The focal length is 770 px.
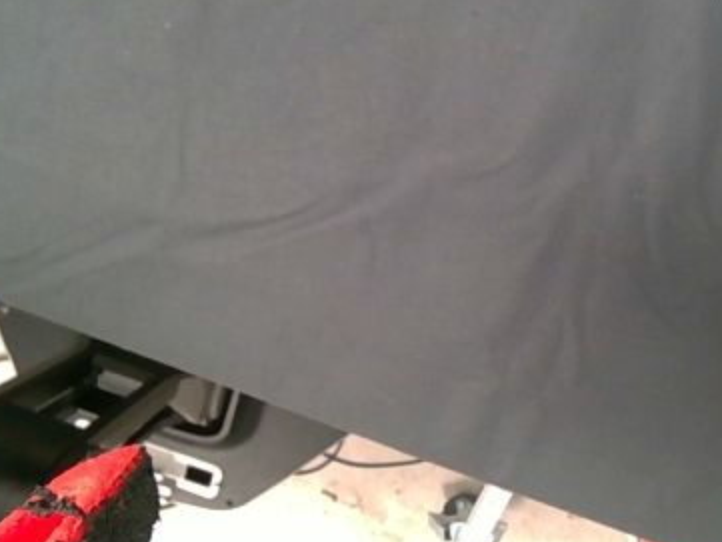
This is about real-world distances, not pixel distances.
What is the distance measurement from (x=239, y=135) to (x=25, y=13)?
0.087 meters

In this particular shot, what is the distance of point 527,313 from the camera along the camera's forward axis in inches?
11.69

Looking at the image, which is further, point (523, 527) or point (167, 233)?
point (523, 527)

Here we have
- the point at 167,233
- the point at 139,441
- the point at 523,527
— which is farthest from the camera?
the point at 523,527

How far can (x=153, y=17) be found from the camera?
0.934 feet

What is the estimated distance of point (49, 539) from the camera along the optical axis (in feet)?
0.261

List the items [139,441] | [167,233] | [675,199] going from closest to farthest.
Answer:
[675,199] < [167,233] < [139,441]

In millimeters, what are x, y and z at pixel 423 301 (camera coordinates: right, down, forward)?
(25, 12, 305)

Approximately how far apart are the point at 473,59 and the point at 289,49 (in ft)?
0.215

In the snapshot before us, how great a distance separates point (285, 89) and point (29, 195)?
117mm

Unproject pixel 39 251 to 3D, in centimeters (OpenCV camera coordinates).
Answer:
(-13.0, -0.8, 33.2)

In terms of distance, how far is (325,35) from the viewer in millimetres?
273

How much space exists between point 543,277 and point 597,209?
34 mm

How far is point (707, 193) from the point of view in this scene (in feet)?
0.859

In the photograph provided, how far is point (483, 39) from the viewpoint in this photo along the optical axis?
0.261 metres

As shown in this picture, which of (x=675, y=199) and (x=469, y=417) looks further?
(x=469, y=417)

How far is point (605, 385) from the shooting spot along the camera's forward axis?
302mm

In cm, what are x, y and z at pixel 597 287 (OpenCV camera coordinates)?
(9.1, 0.6, 28.6)

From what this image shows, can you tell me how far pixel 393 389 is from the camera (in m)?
0.325

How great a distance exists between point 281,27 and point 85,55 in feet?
0.249

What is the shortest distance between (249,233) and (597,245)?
0.135 m

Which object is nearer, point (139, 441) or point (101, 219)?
point (101, 219)

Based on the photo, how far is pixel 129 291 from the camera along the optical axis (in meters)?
0.331
